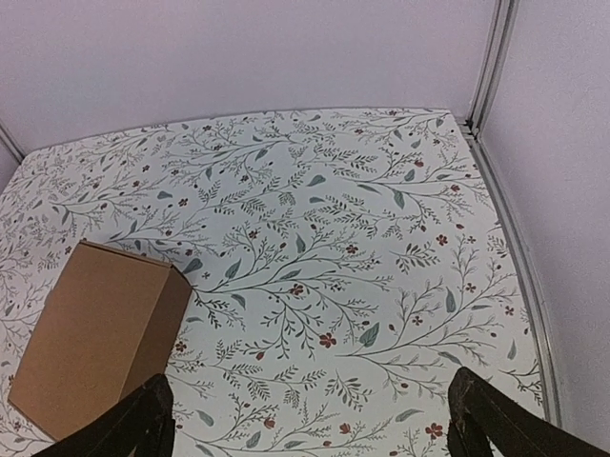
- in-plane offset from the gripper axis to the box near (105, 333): 23cm to the left / 16cm down
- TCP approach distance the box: 17cm
